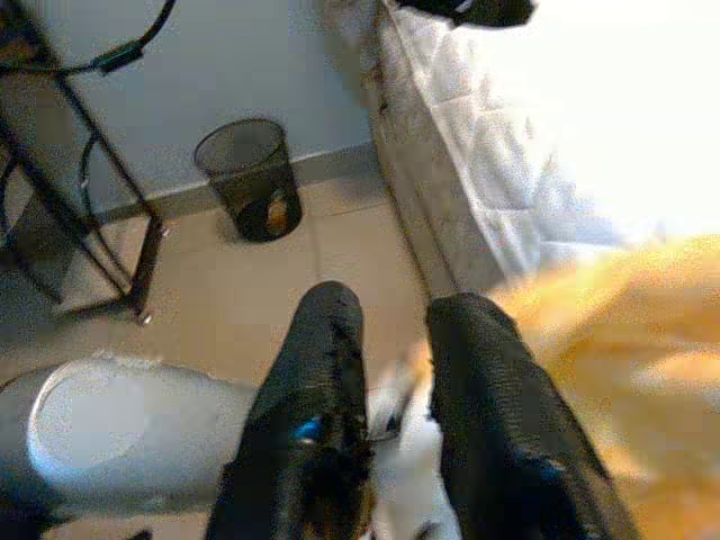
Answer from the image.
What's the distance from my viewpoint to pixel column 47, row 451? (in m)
0.231m

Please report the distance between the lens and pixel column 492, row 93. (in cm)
50.0cm

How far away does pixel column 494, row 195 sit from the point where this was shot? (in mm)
472mm

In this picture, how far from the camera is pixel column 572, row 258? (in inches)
13.9in

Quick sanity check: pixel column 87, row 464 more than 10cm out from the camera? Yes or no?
Yes

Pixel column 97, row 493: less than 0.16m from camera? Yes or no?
No

